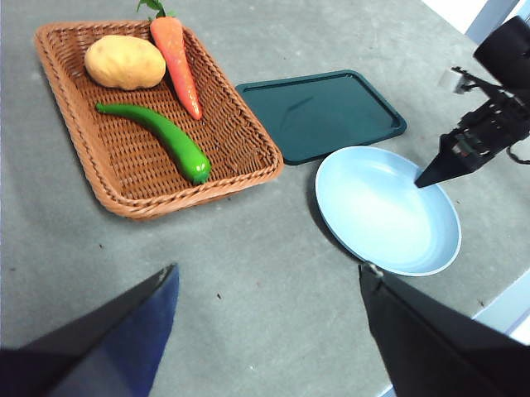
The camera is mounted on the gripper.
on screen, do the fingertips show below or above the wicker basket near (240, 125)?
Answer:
below
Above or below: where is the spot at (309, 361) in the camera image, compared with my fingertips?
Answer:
below
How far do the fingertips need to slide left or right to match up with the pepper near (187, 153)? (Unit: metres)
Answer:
0.090 metres to the left
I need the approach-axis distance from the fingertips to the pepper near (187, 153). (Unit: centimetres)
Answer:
28.4 centimetres
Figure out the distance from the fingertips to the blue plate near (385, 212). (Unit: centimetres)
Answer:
39.9 centimetres
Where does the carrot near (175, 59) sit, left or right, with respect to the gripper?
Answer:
left
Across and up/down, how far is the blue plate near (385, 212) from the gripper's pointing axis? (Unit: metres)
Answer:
0.152 metres to the right, then 0.120 metres down
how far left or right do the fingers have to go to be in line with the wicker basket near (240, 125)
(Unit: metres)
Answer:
0.037 metres to the left
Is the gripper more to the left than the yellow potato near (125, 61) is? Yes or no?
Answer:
no
